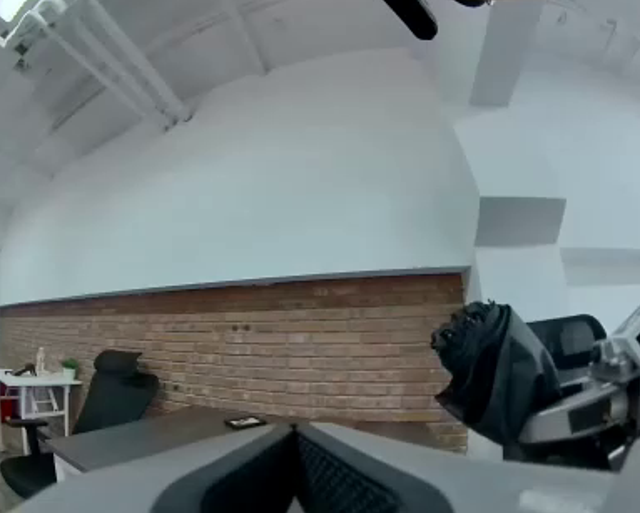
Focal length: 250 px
pixel (99, 283) observed depth = 1.35 metres.
pixel (228, 391) depth value = 1.11 metres.
measured depth of pixel (279, 380) = 1.09 metres.
pixel (253, 119) z distance from camera = 1.54 metres.
range to the umbrella at (492, 365) = 0.22 metres.
point-to-point distance pixel (279, 380)–the umbrella at (492, 365) = 1.06 metres.
distance from camera to pixel (333, 209) = 1.19 metres.
